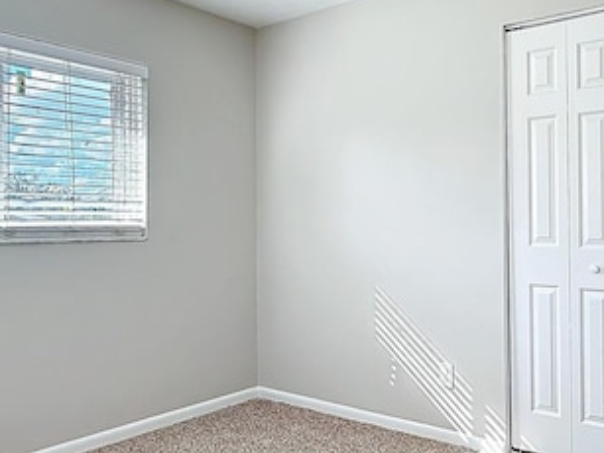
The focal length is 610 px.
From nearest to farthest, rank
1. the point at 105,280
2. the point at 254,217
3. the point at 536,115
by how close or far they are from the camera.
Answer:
1. the point at 536,115
2. the point at 105,280
3. the point at 254,217

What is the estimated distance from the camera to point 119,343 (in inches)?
139

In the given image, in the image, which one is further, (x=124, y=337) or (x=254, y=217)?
(x=254, y=217)

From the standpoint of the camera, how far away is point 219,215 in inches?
159

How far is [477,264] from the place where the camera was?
309cm

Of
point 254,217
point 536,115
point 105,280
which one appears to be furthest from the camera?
point 254,217

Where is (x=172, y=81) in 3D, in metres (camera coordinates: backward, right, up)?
(-3.82, -0.72, 0.83)

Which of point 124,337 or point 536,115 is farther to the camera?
point 124,337

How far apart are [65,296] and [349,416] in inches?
66.6

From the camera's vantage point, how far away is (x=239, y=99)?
4.17 metres

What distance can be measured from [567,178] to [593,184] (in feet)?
0.42

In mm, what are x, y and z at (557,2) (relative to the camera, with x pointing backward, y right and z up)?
(-2790, 1210, 1052)

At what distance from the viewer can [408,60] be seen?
3411mm

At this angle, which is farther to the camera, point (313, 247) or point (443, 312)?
point (313, 247)

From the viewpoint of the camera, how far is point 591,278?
106 inches

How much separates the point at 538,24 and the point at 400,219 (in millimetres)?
1246

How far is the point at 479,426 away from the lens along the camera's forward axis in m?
3.05

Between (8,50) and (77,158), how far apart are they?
569 mm

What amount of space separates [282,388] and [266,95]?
6.37 feet

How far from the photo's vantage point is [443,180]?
128 inches

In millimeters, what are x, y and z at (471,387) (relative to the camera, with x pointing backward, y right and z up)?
(-3093, 897, -851)

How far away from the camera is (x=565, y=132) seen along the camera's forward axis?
110 inches

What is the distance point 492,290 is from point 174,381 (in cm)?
197
